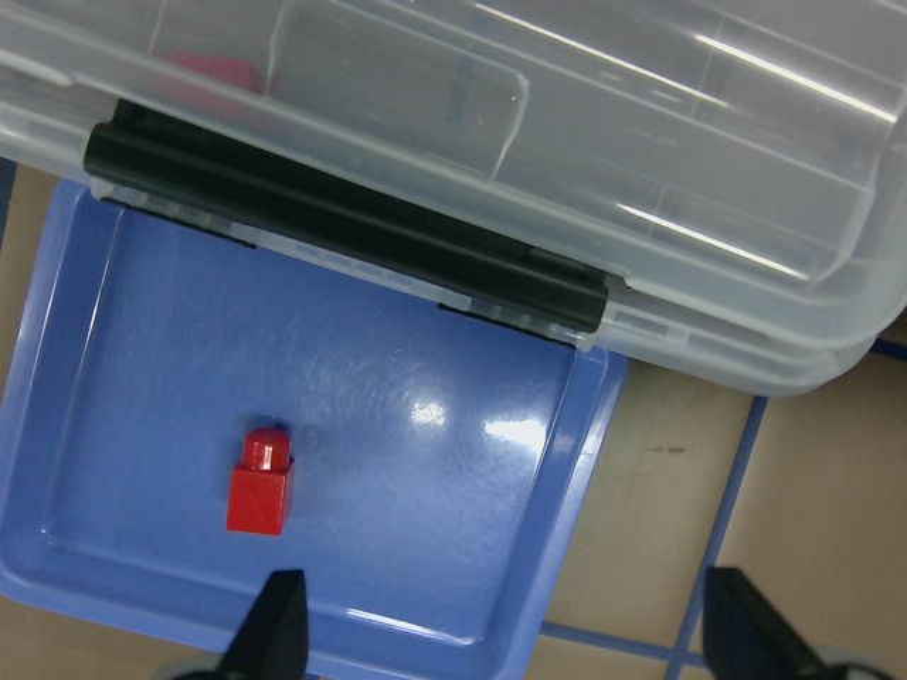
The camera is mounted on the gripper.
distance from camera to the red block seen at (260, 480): 0.38 meters
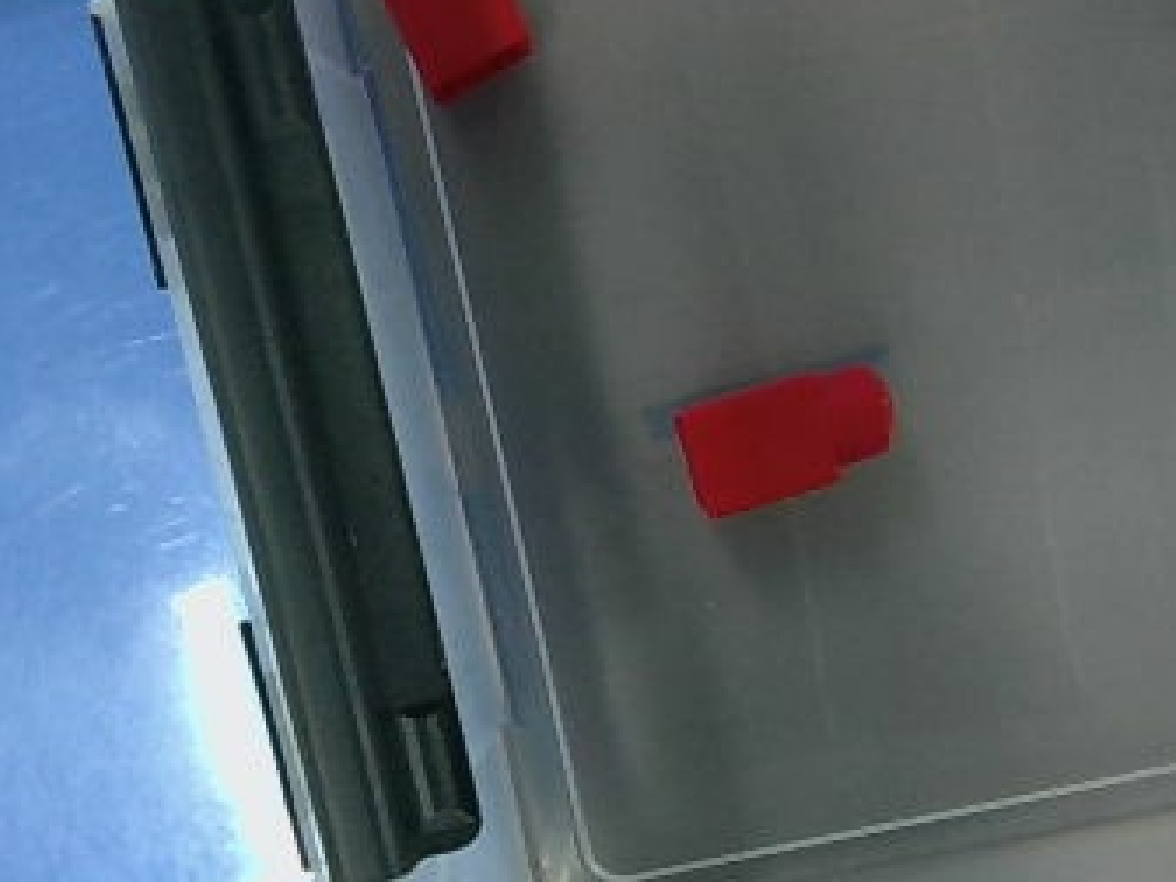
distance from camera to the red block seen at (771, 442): 0.44 meters
